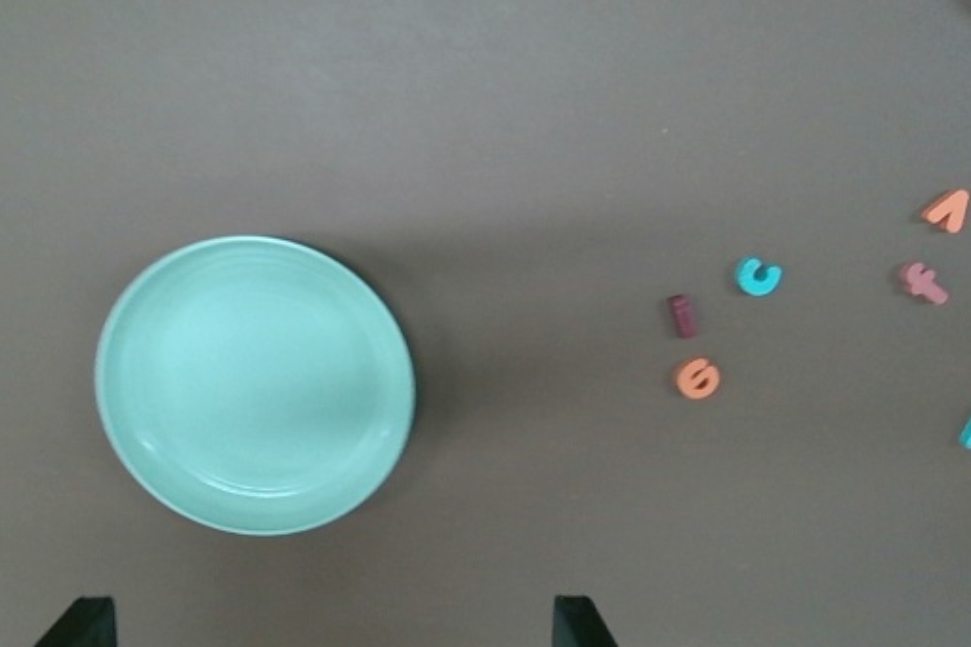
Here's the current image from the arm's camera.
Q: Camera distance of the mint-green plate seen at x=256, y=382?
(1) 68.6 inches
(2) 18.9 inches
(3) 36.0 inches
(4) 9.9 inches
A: (2) 18.9 inches
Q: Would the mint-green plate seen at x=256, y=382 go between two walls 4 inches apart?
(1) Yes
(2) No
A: (2) No
